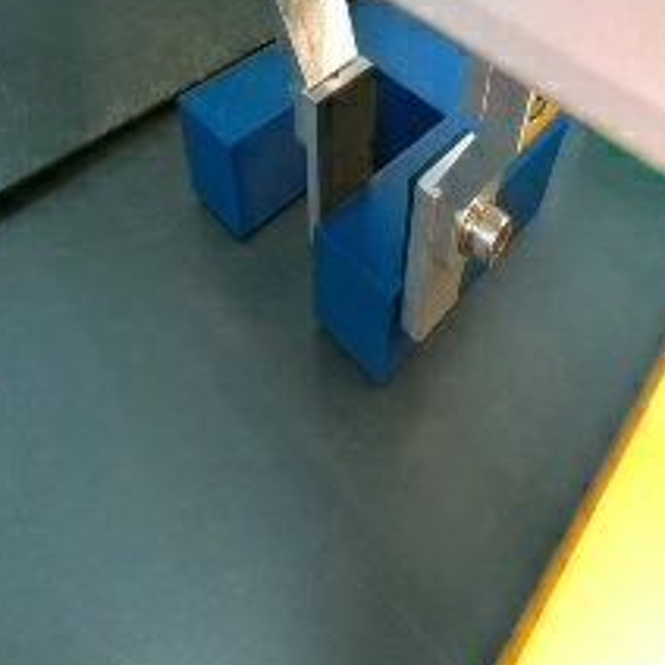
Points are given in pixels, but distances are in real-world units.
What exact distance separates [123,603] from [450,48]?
198 millimetres

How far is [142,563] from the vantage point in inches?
4.99

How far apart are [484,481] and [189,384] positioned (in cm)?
9.2

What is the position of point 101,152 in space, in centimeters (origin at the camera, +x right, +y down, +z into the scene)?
(-9.8, -5.8, 21.5)

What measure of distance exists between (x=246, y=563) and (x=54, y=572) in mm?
49

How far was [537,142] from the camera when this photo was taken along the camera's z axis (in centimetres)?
18.3

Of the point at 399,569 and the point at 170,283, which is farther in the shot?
the point at 170,283

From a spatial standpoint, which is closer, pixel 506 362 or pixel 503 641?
pixel 503 641

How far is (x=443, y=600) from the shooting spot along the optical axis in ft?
0.402

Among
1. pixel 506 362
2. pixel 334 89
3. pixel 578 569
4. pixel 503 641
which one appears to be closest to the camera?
pixel 578 569

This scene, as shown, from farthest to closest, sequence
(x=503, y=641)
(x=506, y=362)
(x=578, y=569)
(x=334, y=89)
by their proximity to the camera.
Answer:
(x=506, y=362), (x=334, y=89), (x=503, y=641), (x=578, y=569)

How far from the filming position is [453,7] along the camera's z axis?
0.233ft

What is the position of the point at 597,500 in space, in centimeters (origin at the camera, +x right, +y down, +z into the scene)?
(5.6, 2.7, 10.0)

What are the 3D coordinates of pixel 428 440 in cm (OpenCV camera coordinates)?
(2.9, 2.4, 14.6)

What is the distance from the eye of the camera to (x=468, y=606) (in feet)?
0.400

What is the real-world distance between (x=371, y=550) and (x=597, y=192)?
0.514 ft

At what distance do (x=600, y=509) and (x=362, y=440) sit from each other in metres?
0.067

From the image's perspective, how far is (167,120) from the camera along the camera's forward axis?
227 mm

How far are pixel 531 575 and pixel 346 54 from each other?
119mm

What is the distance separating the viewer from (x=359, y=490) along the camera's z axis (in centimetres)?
13.8

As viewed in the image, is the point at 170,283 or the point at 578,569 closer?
the point at 578,569

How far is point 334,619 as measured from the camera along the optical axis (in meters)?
0.120

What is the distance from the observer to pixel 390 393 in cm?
15.4
